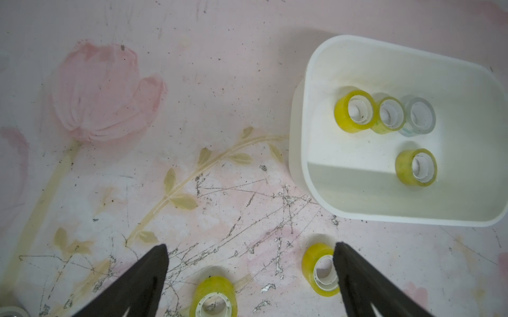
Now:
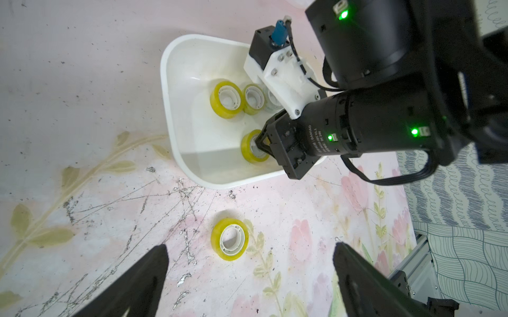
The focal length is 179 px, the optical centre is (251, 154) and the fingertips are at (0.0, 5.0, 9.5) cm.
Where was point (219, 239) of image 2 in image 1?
[314, 265]
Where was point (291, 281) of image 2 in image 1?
out of view
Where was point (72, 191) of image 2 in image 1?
[203, 169]
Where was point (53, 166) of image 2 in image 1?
[196, 144]
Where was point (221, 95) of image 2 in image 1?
[350, 105]
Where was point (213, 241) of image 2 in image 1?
[305, 263]
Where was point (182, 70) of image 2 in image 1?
[316, 74]
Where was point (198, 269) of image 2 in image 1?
[283, 285]
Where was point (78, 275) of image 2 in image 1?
[193, 241]
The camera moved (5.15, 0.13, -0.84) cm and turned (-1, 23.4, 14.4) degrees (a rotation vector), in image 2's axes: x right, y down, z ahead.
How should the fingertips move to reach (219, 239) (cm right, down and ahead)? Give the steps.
Same point in image 1: (314, 265)
Lens distortion: small
Without the rotation = (314, 265) rotated by (1, -23.4, -14.4) degrees = (262, 243)
Parallax in x = 262 - 219 = 43 px
Pixels from centre = 262 - 251 = 11 px
Depth = (focal length * move right - pixels from centre * move ahead) / parallax = (179 * 5.15 - 11 * (-0.84)) / 43 = (921.85 - (-9.24)) / 43 = 931.09 / 43 = 21.7 cm
Right of the camera ≈ -3.8 cm
Down from the camera ≈ 9.7 cm
Offset = (right, down, depth) - fingertips = (-3.8, 9.7, 21.7) - (0.0, 5.0, 9.5) = (-3.8, 4.7, 12.2) cm
If I closed now, would that point be between the fingertips? no
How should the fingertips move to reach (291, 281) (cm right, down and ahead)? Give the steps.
Same point in image 1: out of view, so can't triangulate
Depth ≈ 29.3 cm
Right of the camera ≈ 6.7 cm
Down from the camera ≈ 19.6 cm
Offset = (right, down, depth) - fingertips = (6.7, 19.6, 29.3) - (0.0, 5.0, 9.5) = (6.7, 14.6, 19.8) cm
If I closed now, would that point be between the fingertips? no
